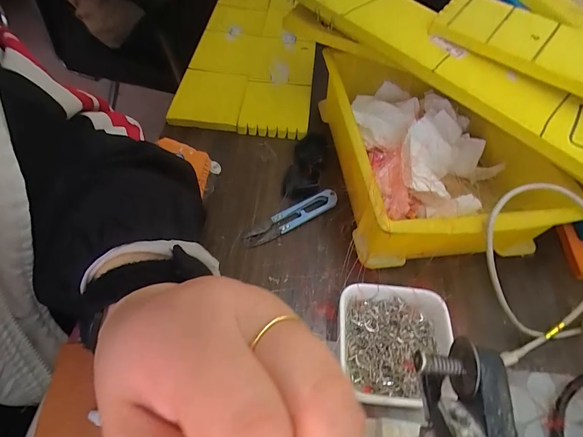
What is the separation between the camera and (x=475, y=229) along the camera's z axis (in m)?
0.253

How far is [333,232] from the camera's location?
1.077 ft

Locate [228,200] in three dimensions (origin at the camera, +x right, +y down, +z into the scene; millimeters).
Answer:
(-65, -19, 352)

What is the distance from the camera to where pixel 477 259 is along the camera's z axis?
31.0cm

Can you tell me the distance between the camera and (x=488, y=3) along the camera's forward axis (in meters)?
0.322

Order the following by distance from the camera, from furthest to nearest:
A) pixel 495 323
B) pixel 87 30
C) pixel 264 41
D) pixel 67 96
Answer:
pixel 87 30 → pixel 264 41 → pixel 495 323 → pixel 67 96

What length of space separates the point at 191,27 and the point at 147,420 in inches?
25.12

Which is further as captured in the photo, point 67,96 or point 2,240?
point 67,96

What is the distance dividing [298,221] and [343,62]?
178 mm

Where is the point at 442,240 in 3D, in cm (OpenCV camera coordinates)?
(11.6, 1.7, 26.1)

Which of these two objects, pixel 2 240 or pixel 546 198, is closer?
pixel 2 240

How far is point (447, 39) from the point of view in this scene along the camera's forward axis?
0.307 meters

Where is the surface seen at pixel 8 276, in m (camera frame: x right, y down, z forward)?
(-0.186, 0.038, 0.224)

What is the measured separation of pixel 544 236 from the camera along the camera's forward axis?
331 millimetres

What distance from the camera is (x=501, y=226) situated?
0.253 m

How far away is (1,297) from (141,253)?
0.448 feet

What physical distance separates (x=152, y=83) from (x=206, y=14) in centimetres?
40.2

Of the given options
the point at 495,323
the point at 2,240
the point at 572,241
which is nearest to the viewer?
the point at 2,240

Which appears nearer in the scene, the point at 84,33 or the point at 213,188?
the point at 213,188

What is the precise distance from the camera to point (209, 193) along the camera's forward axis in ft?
1.144

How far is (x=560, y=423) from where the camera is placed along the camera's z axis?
0.238m

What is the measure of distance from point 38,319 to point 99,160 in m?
0.148

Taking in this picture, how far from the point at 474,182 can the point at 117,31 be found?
811 mm
